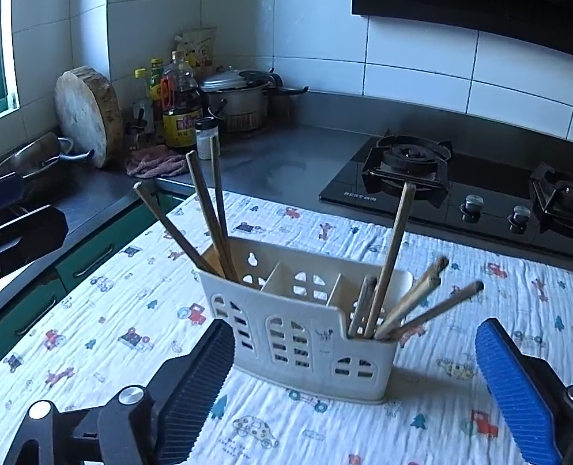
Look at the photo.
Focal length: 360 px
For the log: distance between the white three-compartment utensil caddy seen at 305,328 and pixel 174,434, in inches? A rough figure will do.
9

Depth order question: does pixel 249,60 come after the white three-compartment utensil caddy seen at 305,328 going away from the camera? Reply YES or NO.
YES

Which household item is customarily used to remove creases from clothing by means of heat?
A clothes iron

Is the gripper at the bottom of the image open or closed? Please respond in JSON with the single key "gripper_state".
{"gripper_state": "open"}

Looking at this photo, what's the depth of pixel 377,400, in inches? A rough figure will do.
13

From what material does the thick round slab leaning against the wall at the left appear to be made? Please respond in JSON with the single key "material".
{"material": "wood"}

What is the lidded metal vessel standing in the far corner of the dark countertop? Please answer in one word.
Pot

